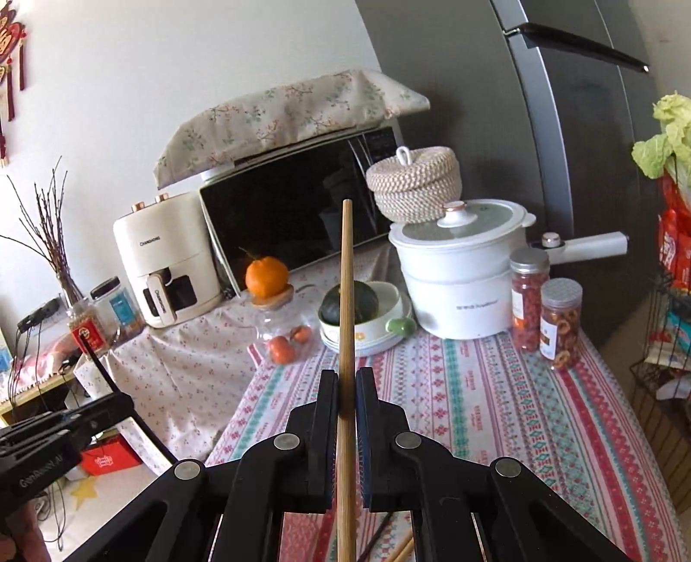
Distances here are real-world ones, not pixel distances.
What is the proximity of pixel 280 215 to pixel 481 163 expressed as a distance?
0.497 meters

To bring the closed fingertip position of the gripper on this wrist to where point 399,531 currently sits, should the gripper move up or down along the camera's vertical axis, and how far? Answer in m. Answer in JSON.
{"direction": "down", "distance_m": 0.212}

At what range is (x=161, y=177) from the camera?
1.631 feet

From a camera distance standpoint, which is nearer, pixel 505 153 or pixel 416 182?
pixel 416 182

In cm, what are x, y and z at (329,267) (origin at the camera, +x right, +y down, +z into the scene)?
(-4.3, -5.6, 76.5)

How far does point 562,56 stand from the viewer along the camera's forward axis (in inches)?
15.66

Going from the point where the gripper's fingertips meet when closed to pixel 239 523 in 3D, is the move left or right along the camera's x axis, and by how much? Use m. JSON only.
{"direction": "left", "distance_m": 0.022}

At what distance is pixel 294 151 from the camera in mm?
625

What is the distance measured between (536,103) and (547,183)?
16.7 cm

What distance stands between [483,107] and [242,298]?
0.730 metres

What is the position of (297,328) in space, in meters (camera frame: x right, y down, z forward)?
(-0.101, 0.078, 0.648)

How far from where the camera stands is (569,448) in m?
0.265

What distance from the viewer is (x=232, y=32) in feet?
2.392

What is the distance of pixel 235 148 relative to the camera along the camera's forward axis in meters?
0.557

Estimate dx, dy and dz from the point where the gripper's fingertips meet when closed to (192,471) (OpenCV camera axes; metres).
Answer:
(-0.038, 0.007, -0.067)

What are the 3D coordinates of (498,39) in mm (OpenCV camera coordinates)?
(305, -507, 442)

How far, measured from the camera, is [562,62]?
1.319 feet

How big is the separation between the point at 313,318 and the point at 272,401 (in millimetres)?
200

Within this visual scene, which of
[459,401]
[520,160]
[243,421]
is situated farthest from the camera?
[520,160]

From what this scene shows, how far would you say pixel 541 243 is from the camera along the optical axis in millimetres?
487

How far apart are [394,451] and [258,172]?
0.640 metres

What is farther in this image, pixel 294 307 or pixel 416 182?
pixel 294 307

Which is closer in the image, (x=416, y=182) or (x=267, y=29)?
(x=416, y=182)

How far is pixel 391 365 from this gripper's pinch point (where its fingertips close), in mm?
401

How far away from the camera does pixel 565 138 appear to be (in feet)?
1.473

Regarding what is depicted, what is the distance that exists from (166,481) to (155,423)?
2.706 ft

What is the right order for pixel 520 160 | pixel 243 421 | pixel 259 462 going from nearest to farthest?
pixel 259 462
pixel 243 421
pixel 520 160
